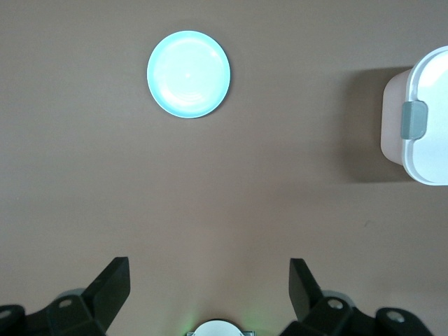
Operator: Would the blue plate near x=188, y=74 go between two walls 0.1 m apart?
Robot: no
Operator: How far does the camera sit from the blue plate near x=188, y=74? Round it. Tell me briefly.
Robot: 0.61 m, roughly.
